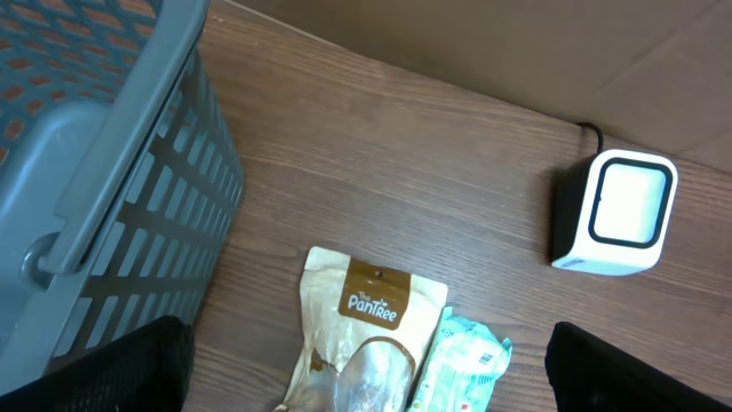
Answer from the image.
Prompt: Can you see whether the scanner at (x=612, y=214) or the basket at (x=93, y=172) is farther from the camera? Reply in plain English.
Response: Of the scanner at (x=612, y=214) and the basket at (x=93, y=172), the more remote from the camera is the scanner.

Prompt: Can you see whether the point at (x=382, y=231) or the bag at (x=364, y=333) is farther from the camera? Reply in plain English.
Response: Of the point at (x=382, y=231) and the bag at (x=364, y=333), the more remote from the camera is the point at (x=382, y=231).

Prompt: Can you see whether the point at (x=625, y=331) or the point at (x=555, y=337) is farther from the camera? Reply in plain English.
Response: Of the point at (x=625, y=331) and the point at (x=555, y=337), the more remote from the camera is the point at (x=625, y=331).

